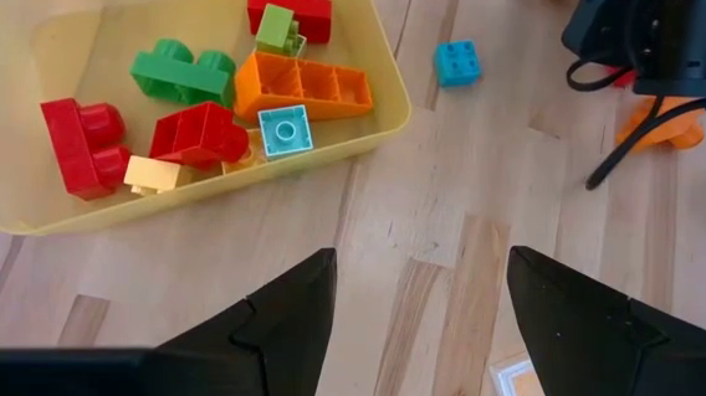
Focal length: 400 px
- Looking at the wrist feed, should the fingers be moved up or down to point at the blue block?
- up
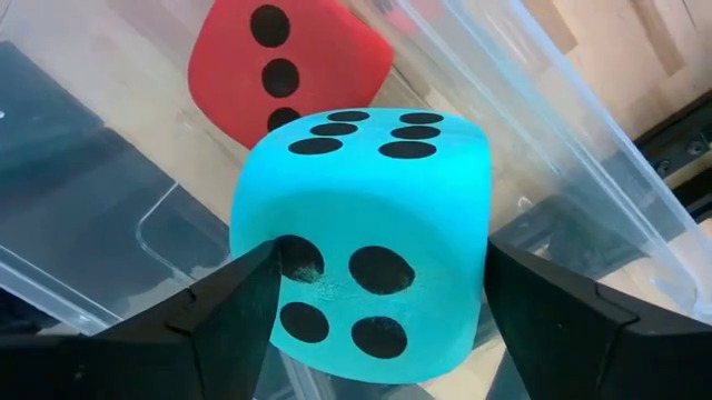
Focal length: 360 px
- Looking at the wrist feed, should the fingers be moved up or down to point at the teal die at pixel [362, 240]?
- up
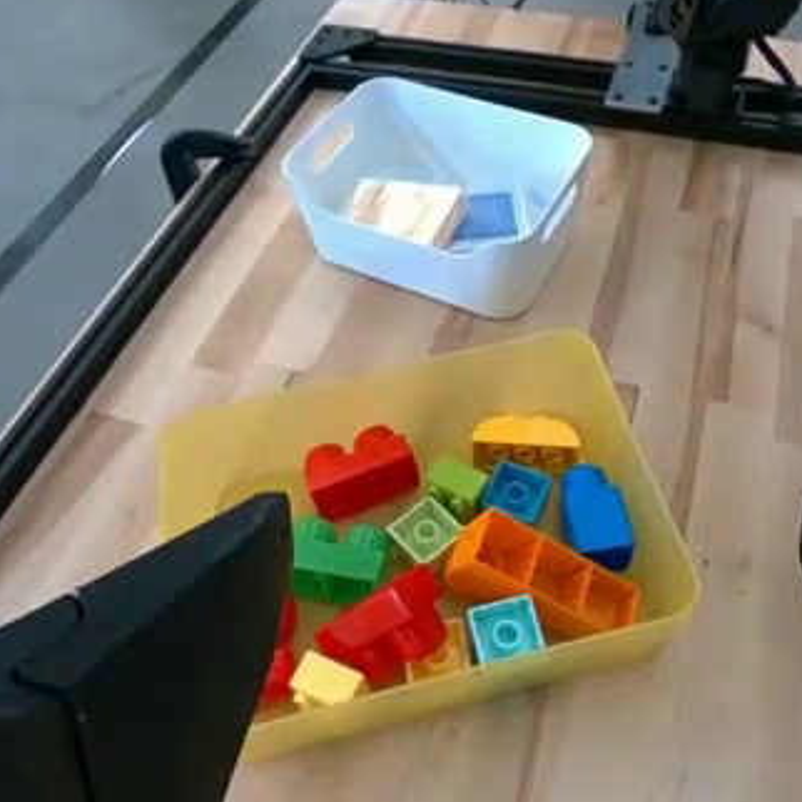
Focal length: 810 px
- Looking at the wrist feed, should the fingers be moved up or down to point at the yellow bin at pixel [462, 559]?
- down
